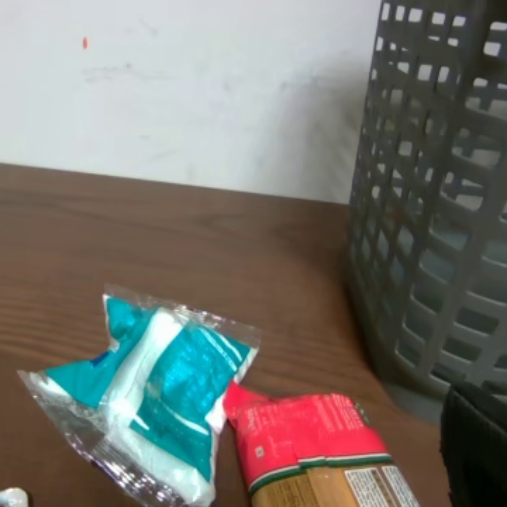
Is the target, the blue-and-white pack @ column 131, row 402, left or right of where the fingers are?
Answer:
left
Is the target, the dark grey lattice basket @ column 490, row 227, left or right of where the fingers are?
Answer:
right
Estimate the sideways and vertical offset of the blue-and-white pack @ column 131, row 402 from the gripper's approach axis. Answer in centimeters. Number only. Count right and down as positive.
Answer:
-2.7, 9.5
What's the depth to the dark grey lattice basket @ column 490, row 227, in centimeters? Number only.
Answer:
21.6
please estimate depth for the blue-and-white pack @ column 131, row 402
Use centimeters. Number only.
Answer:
22.9
